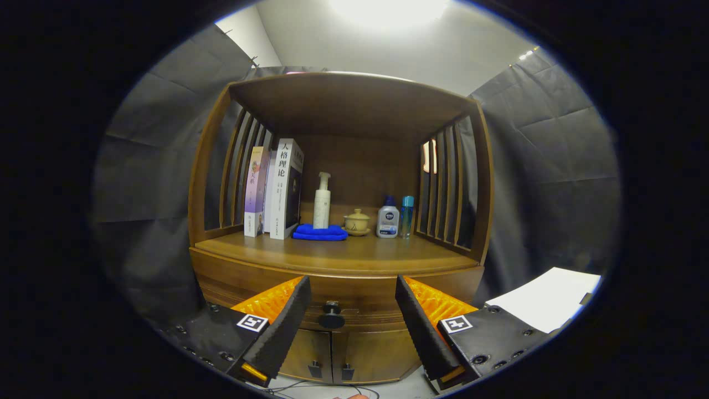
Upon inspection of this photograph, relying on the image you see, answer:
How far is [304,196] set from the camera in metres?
0.578

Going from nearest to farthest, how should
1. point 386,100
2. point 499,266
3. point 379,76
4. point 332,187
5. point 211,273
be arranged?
1. point 211,273
2. point 379,76
3. point 386,100
4. point 332,187
5. point 499,266

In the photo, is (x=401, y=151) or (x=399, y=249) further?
(x=401, y=151)

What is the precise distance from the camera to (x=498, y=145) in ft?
2.743

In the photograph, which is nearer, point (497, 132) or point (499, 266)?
point (499, 266)

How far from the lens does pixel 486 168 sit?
0.877ft

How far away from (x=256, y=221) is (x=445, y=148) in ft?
1.708

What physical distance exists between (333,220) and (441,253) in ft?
1.184

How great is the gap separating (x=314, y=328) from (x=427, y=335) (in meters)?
0.243

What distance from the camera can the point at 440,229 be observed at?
0.456 meters

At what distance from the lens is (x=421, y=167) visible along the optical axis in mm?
594

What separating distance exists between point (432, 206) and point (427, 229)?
0.079 metres

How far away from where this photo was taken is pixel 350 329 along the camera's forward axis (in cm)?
22.8

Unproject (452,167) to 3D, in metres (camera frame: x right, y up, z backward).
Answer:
(0.238, 0.116, -0.409)

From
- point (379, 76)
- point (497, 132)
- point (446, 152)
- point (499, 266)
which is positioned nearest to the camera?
point (379, 76)

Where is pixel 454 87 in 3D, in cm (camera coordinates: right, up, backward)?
(87.0, 124.4, -112.5)

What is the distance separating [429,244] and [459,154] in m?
0.271

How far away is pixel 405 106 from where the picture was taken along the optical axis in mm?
351

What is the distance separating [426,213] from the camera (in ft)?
1.879

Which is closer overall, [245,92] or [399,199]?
[245,92]

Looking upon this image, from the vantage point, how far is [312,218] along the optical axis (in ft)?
1.895

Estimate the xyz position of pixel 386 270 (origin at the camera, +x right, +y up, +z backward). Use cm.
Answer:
(4.2, -11.0, -25.9)

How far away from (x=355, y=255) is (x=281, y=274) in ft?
0.469
